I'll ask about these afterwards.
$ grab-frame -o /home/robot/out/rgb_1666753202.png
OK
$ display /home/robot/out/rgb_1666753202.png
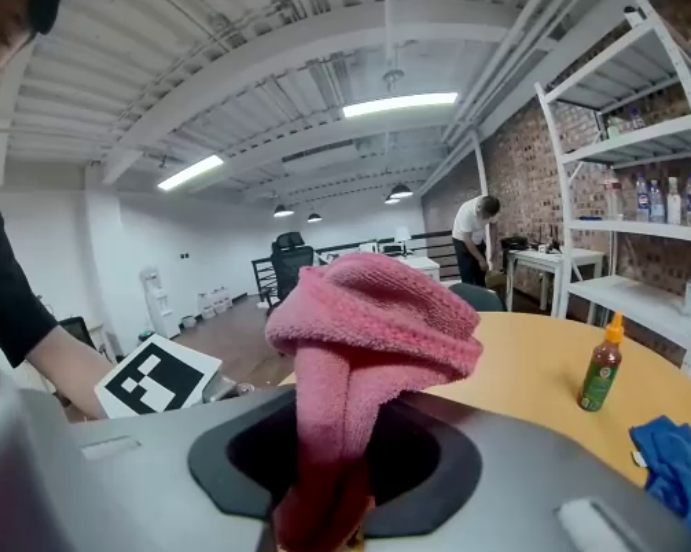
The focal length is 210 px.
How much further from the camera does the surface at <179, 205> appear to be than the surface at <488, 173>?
72 centimetres
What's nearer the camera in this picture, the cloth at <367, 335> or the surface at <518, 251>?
The cloth at <367, 335>
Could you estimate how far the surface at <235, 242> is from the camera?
515 centimetres
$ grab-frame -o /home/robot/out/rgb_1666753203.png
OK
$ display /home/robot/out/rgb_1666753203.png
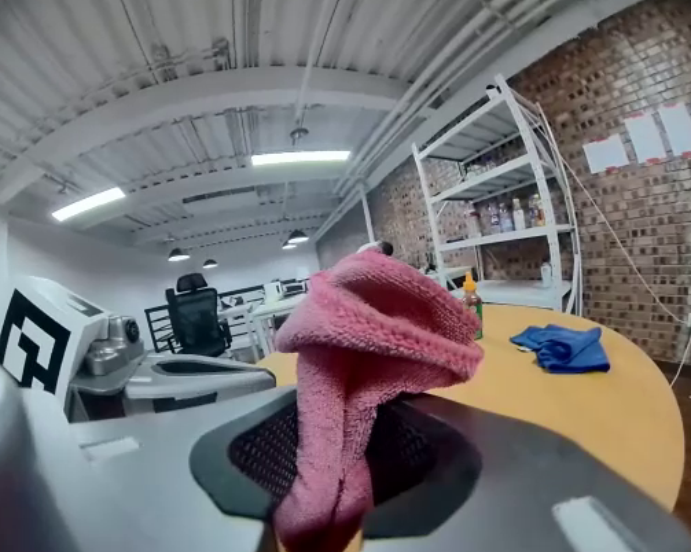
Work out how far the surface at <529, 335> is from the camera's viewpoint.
40 centimetres
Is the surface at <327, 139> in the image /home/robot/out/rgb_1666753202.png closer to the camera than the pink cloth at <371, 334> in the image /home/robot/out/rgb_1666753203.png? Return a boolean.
False
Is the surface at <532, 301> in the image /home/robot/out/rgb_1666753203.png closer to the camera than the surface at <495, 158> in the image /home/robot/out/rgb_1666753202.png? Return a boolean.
True
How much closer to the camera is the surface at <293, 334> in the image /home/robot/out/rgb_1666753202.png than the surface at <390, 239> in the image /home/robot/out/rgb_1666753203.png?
348 centimetres
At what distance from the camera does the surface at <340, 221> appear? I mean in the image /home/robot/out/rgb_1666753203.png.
546 centimetres
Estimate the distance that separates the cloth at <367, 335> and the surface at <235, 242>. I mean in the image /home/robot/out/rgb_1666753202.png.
595 centimetres
